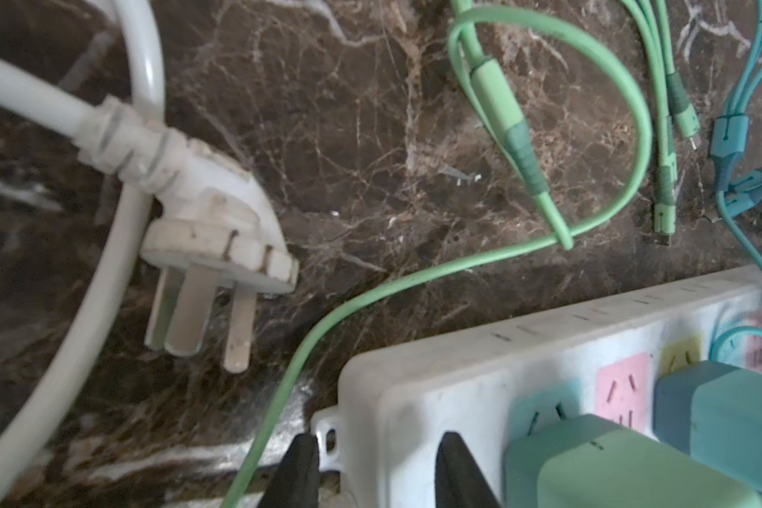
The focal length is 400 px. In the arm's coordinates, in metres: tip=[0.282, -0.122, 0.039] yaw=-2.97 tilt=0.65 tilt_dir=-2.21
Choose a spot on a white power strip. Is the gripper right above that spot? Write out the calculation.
White power strip: pixel (458, 386)
Going straight down, the gripper lands at: (366, 442)
Gap right in the picture ≈ 0.026 m
Gap up in the picture ≈ 0.011 m
Picture right, in the arm's axes = (cos(yaw), sin(yaw)) = (cos(-2.97), sin(-2.97)) = (-0.985, -0.171)
Picture up, in the arm's axes = (-sin(yaw), cos(yaw)) = (0.171, -0.985)
Move = gap right × picture right + gap up × picture up = 0.026 × (-0.985, -0.171) + 0.011 × (0.171, -0.985) = (-0.024, -0.015) m
New position = tip + move = (0.282, -0.122) + (-0.024, -0.015) = (0.258, -0.137) m
Length of the move = √((-0.024)² + (-0.015)²) = 0.028 m
Lined up (within 0.02 m)? 0.028 ≥ 0.02, so no
